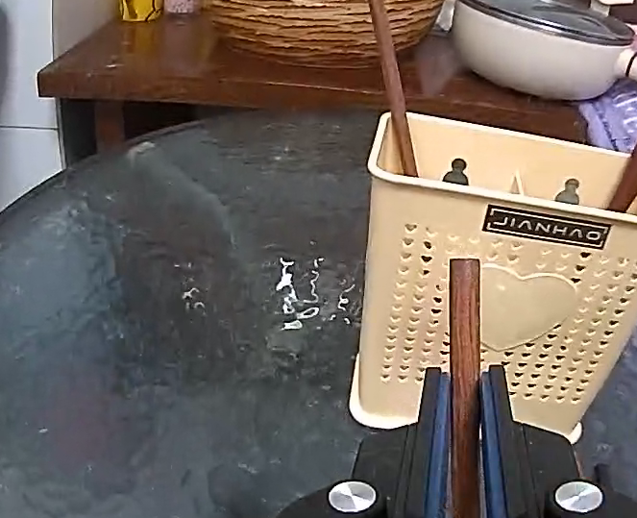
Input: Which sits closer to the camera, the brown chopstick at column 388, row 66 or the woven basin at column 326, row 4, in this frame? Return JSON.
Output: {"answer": "brown chopstick"}
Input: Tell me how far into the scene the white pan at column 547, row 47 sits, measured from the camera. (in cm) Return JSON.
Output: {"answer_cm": 71}
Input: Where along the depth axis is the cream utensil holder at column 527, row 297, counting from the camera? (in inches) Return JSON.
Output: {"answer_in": 10}
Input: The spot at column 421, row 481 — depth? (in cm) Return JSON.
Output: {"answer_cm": 8}
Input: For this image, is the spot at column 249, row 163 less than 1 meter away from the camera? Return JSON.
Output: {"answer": true}
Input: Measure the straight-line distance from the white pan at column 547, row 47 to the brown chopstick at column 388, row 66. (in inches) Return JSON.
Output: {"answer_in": 22}
